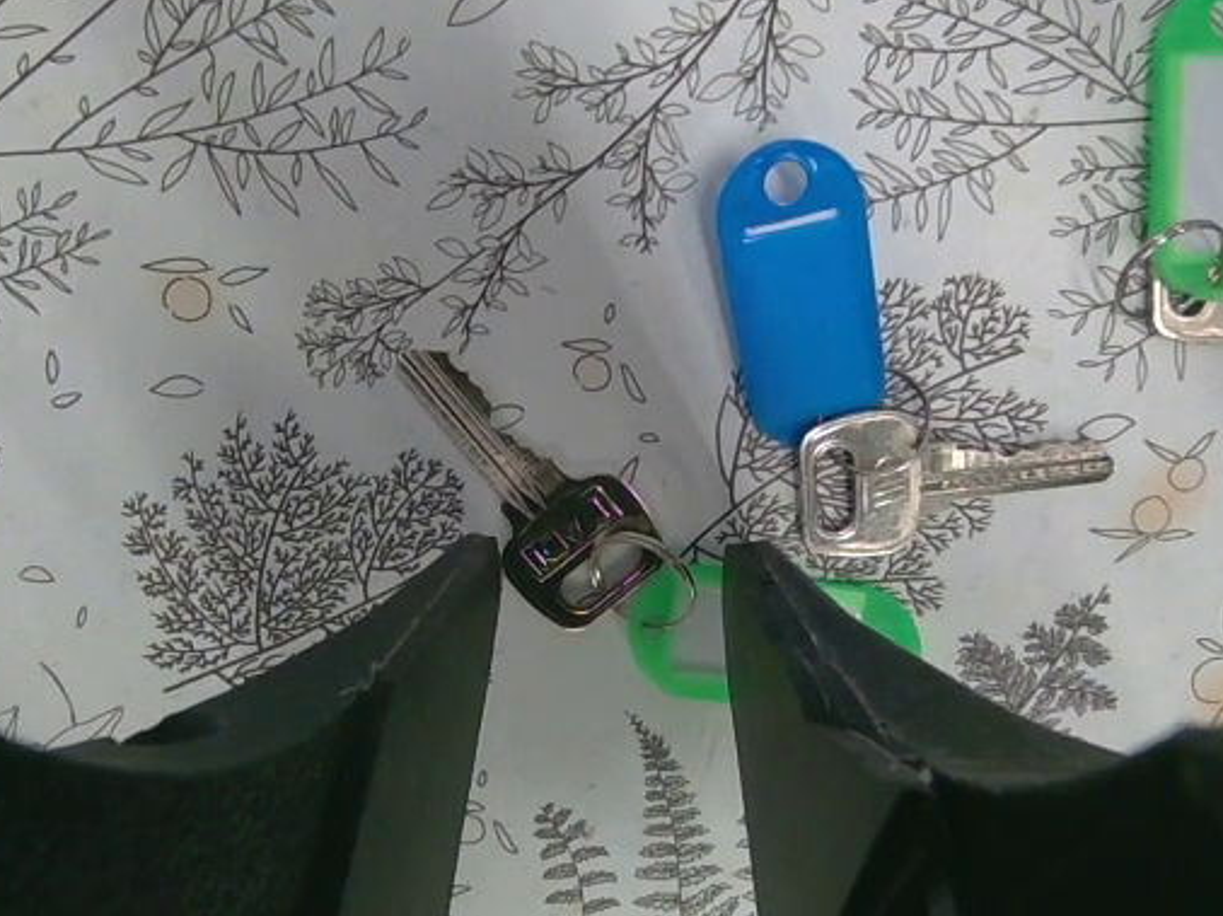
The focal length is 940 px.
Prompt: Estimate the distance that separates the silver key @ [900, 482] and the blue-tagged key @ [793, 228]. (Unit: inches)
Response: 2 in

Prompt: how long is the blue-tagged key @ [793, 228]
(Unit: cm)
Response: 4 cm

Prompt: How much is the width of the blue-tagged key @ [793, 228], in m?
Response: 0.02 m

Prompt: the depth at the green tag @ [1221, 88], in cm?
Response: 14 cm

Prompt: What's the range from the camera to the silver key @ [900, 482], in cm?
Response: 15 cm

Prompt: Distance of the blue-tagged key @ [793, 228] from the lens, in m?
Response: 0.14 m

